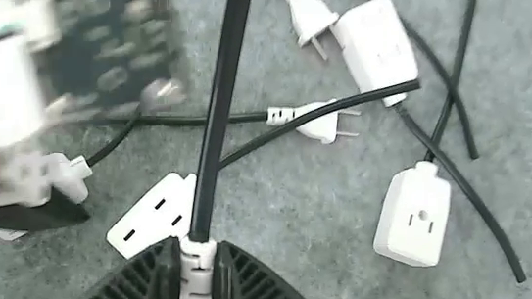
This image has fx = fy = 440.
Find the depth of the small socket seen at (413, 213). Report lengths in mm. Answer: 239 millimetres
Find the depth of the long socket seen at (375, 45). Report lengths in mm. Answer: 241 millimetres
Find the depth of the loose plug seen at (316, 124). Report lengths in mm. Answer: 245 millimetres
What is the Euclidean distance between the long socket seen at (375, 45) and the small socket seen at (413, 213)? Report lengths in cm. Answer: 9.3 centimetres
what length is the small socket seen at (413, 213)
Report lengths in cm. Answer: 5.9 centimetres
